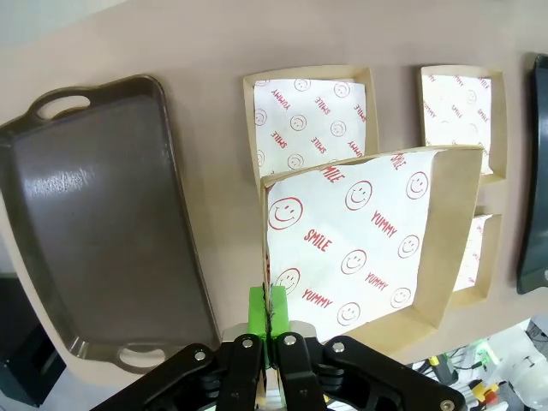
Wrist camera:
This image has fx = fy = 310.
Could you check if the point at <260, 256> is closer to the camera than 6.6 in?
nope
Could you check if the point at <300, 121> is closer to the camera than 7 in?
nope
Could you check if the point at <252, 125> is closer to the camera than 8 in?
nope
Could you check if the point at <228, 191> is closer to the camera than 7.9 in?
nope
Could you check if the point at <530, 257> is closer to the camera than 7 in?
nope
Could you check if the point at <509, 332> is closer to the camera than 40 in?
yep
